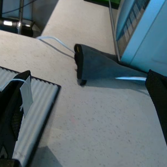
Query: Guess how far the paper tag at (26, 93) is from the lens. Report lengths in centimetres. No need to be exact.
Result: 11 cm
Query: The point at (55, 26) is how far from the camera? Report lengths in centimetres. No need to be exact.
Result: 58 cm
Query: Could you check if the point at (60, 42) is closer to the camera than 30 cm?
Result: no
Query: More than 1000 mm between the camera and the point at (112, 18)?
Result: no
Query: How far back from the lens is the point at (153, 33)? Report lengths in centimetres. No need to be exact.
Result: 41 cm
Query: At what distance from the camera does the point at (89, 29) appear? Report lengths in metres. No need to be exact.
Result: 0.62 m
